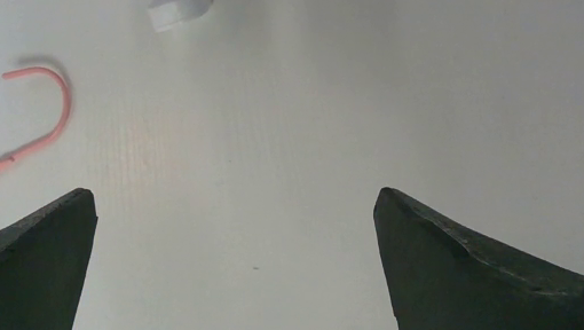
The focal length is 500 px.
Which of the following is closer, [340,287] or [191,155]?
[340,287]

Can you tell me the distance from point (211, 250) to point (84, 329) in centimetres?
9.5

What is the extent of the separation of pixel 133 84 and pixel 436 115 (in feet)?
0.575

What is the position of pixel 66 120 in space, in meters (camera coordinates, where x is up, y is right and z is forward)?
(0.028, -0.146, 0.305)

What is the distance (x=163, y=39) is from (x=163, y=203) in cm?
9.9

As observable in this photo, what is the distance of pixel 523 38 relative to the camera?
23.4cm

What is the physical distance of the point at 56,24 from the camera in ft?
1.043

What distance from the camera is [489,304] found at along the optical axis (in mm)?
88

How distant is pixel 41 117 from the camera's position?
31.1 cm

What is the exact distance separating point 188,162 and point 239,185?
0.035 metres

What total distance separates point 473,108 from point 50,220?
19.3 cm

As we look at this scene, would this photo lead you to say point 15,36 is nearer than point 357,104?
No

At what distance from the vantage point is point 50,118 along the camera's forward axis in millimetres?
309

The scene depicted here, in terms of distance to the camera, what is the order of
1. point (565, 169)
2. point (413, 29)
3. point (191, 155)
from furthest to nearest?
point (191, 155) > point (413, 29) > point (565, 169)

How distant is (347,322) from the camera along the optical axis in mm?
241

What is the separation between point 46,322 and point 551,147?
210 mm

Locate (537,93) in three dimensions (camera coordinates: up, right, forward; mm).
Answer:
(32, 108, 230)

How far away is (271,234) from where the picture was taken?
25.7 centimetres

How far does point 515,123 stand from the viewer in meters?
0.231

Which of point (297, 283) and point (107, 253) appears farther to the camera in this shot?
point (107, 253)

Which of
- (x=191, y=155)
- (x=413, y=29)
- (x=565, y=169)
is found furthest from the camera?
(x=191, y=155)

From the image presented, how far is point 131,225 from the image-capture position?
0.923 feet

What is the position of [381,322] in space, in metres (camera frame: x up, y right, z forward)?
(-0.073, 0.041, 0.237)
